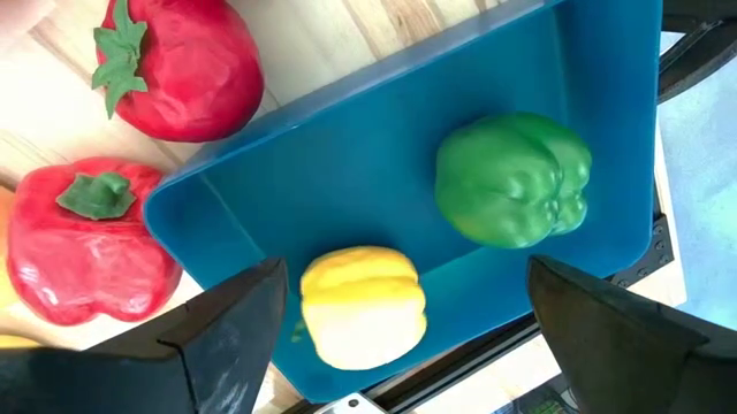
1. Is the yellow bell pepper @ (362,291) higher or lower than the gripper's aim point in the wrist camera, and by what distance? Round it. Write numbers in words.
down seven centimetres
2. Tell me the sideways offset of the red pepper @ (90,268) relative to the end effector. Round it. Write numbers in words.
left fourteen centimetres
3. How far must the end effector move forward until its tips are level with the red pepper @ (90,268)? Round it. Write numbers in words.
six centimetres
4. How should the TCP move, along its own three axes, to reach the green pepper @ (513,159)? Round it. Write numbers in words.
right six centimetres; up one centimetre; forward nine centimetres
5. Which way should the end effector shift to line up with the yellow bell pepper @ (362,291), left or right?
left
